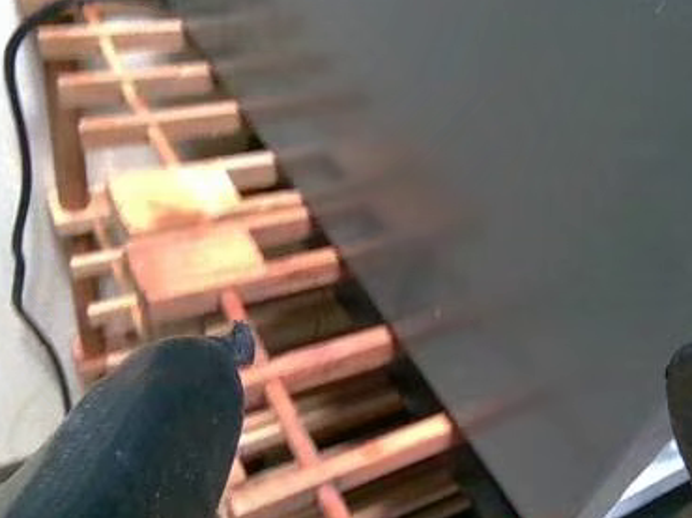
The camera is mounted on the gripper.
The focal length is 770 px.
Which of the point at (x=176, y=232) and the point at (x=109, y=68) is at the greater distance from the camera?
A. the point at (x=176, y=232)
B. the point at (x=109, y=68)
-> B.
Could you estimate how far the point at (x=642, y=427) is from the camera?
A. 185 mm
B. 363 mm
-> A.
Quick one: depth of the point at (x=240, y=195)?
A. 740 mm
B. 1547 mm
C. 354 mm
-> C.
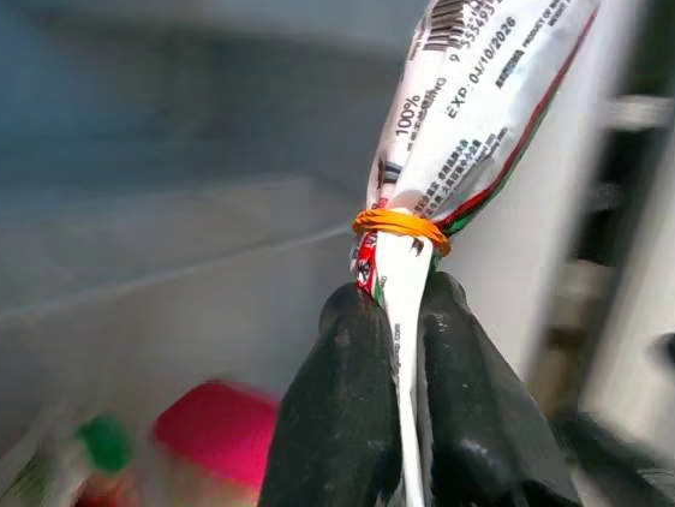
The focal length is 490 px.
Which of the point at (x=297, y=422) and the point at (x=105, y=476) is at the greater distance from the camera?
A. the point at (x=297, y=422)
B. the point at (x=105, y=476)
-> B.
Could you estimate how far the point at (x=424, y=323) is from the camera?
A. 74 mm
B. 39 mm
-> A.
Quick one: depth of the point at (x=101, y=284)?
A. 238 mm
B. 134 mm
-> A.
